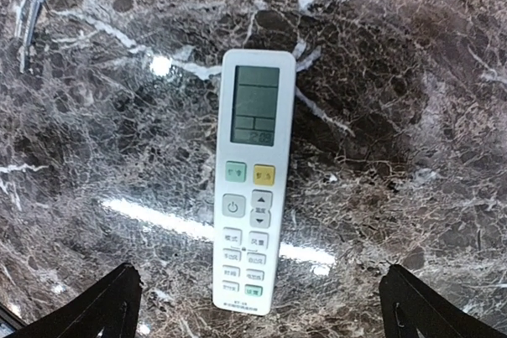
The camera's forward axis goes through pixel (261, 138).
Operator: What is the 3D position of the grey display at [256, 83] relative to the camera, given as x, y, z in centimetres with axes x right, y up, z forward?
Robot: (-0.2, 2.6, 13.4)
Operator: Give the position of the green button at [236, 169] in the camera frame (x right, y up, z forward), in centimetres.
Robot: (-1.2, -1.5, 13.9)
